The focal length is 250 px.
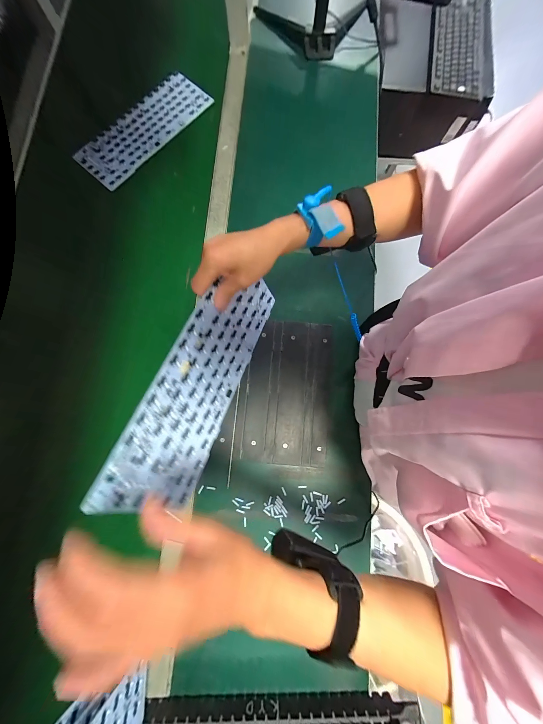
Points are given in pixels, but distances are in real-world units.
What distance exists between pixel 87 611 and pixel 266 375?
1.138ft

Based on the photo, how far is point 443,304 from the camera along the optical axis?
0.654 feet

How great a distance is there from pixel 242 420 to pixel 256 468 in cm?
8.3

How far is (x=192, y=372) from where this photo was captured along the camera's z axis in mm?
274

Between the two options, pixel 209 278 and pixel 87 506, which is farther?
pixel 209 278

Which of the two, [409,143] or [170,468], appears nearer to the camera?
[170,468]

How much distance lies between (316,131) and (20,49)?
0.776 m

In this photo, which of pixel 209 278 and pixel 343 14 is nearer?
pixel 209 278

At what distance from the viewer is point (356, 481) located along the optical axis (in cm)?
43.2

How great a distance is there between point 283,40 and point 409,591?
1.030m

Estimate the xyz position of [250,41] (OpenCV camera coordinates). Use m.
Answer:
(-0.049, -0.747, 0.583)

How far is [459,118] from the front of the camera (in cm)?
73.7

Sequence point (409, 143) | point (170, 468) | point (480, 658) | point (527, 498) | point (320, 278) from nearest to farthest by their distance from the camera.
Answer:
point (527, 498), point (480, 658), point (170, 468), point (320, 278), point (409, 143)

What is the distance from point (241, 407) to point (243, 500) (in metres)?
0.156

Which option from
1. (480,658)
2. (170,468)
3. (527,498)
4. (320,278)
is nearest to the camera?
(527,498)

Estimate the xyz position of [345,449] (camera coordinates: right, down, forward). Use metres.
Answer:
(0.130, 0.153, 0.438)

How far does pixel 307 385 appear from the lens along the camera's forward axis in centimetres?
43.9

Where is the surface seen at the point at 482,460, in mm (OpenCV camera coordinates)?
(132, 61, 157)

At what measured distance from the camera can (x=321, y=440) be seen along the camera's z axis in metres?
0.427

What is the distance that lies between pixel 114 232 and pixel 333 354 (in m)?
0.582

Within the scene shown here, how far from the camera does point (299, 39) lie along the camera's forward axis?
575 millimetres

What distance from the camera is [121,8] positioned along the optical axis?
73.0cm

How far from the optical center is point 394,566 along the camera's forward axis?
732 mm
